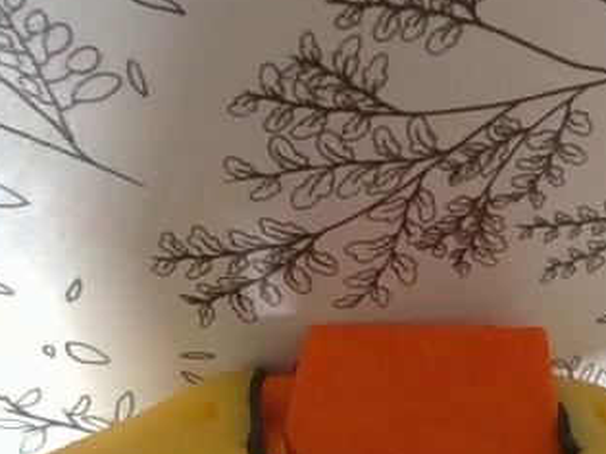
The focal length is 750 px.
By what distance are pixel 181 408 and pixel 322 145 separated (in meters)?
0.03

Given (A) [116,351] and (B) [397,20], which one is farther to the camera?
(A) [116,351]

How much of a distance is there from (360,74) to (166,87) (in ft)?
0.06

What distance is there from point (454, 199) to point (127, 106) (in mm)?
36

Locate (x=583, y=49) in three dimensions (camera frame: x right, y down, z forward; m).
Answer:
(0.029, -0.018, 0.073)

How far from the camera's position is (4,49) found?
72 millimetres

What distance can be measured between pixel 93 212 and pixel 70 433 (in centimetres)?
3.5

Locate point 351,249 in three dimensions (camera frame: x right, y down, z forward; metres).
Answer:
(0.006, 0.002, 0.087)

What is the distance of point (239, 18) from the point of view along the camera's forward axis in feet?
0.23

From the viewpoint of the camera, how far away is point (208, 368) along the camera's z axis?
0.10 meters

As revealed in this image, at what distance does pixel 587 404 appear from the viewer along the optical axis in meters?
0.08

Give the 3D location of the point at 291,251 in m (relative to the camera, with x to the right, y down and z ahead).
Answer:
(-0.001, 0.003, 0.086)

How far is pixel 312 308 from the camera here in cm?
9.2

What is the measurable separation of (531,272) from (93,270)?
5.1cm

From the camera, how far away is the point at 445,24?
0.232 ft

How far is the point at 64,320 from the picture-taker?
91 mm

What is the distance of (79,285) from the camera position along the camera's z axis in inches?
3.47

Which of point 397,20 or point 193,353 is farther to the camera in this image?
point 193,353

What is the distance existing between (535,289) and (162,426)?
4.6 centimetres

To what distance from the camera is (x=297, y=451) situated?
8.0 cm
